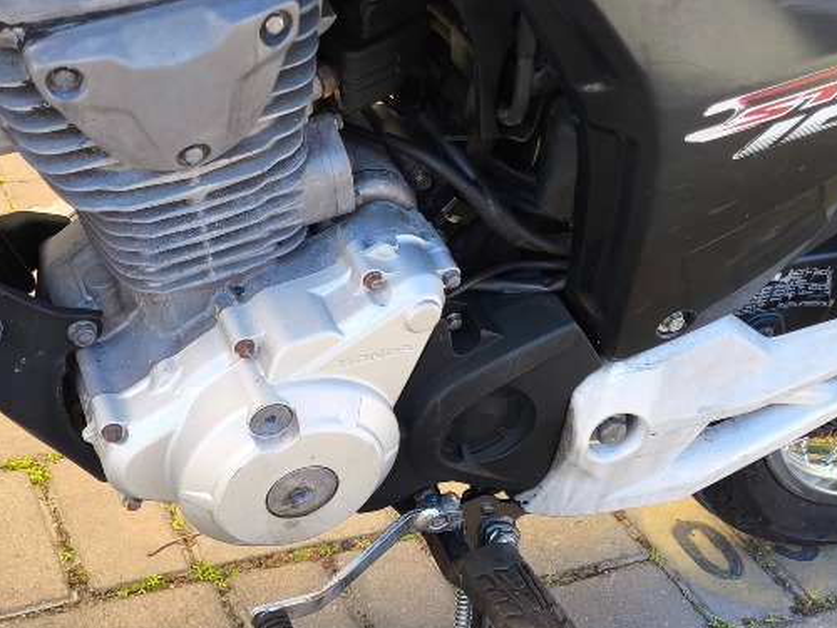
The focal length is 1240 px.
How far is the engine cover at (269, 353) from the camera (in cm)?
72.9
